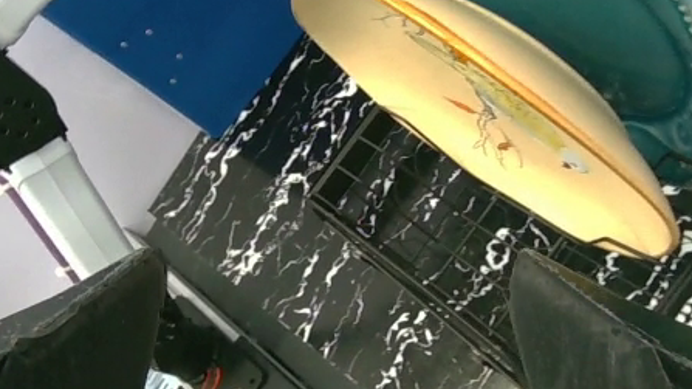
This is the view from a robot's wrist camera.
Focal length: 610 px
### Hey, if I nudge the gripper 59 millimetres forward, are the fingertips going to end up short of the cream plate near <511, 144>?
yes

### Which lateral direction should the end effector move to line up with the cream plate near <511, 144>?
right

